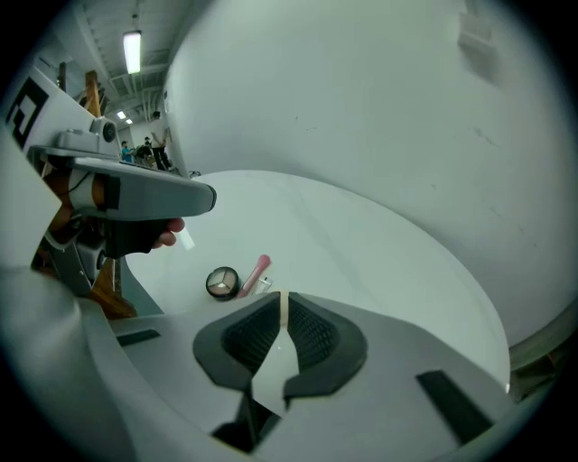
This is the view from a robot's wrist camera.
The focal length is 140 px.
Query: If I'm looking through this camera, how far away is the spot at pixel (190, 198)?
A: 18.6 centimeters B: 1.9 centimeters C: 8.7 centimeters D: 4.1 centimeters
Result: C
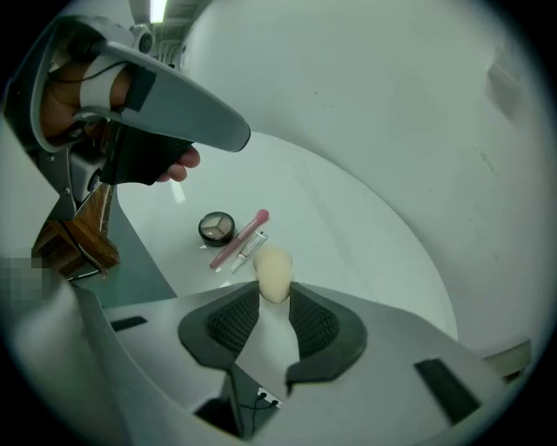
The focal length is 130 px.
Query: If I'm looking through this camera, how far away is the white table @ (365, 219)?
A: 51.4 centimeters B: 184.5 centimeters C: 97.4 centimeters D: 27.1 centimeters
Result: D
